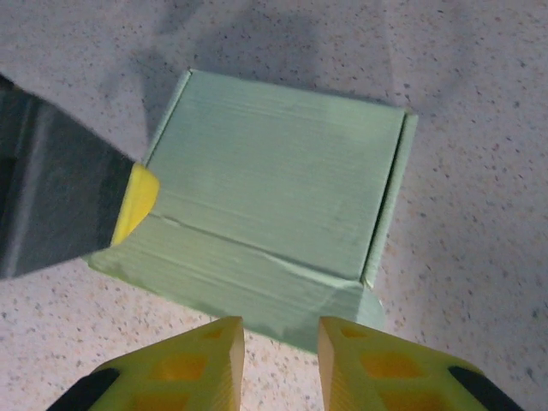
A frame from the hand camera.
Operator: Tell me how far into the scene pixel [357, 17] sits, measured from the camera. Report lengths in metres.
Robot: 0.263 m.
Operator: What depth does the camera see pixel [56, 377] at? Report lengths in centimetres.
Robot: 22.4 cm.
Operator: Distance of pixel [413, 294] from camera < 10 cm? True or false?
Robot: False.
